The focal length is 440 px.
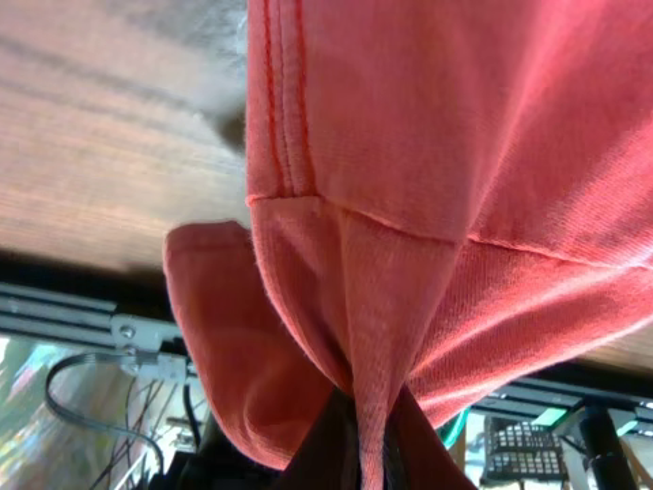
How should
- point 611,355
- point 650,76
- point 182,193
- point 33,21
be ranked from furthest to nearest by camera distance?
point 611,355, point 182,193, point 33,21, point 650,76

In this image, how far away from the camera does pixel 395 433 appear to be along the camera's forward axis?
0.07m

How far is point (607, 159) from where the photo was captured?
156mm

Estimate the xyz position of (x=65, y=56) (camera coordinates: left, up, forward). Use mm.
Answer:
(109, 79, 196)

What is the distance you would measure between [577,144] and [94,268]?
0.28 meters

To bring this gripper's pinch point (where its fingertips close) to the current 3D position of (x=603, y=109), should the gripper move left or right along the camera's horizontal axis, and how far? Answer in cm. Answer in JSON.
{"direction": "right", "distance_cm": 9.2}

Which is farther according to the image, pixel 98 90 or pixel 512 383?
pixel 512 383

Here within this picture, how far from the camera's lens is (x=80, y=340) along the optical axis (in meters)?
0.30

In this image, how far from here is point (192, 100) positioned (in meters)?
0.20

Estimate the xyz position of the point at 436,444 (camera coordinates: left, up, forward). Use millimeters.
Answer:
(-16, -30, 64)

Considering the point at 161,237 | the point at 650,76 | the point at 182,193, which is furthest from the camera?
the point at 161,237

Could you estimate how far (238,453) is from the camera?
25.0cm

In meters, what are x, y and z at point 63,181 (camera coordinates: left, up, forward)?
(0.136, 0.033, 0.242)

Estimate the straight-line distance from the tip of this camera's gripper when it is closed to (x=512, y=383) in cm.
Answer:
25.0

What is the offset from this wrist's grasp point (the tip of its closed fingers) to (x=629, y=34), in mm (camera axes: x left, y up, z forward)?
(-97, 107, 48)

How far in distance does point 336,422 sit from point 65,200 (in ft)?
0.77

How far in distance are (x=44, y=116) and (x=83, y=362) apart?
159mm

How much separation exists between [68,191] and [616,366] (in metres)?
0.37

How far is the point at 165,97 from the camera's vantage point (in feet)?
0.67

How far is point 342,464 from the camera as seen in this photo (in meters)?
0.06

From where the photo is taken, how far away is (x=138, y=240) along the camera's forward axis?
26.6 cm

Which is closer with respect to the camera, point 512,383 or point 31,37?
point 31,37

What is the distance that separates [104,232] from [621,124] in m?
0.26

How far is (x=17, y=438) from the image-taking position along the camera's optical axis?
1.13 meters

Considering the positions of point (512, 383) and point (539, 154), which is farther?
point (512, 383)

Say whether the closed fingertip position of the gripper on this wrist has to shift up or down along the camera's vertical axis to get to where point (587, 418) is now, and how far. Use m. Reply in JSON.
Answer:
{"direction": "down", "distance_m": 0.096}

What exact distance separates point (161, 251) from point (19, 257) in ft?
0.30
